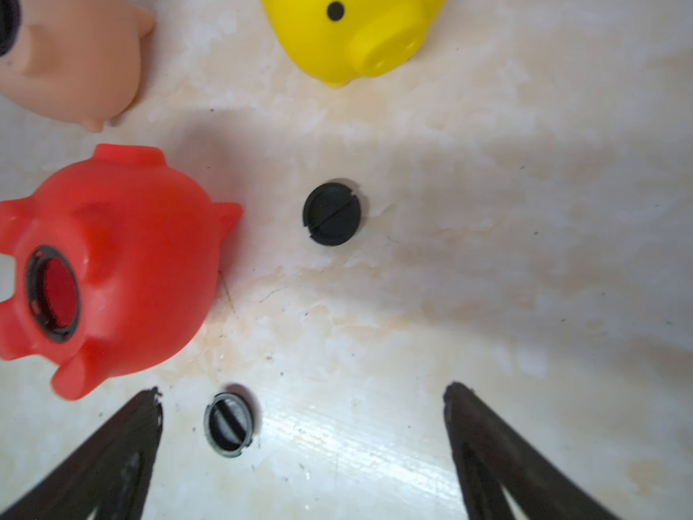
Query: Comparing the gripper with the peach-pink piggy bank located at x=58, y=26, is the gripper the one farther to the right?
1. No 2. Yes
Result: 2
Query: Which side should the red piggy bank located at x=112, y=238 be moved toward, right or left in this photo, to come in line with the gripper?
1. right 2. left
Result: 1
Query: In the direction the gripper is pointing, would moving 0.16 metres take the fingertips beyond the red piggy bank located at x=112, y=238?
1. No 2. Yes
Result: 2
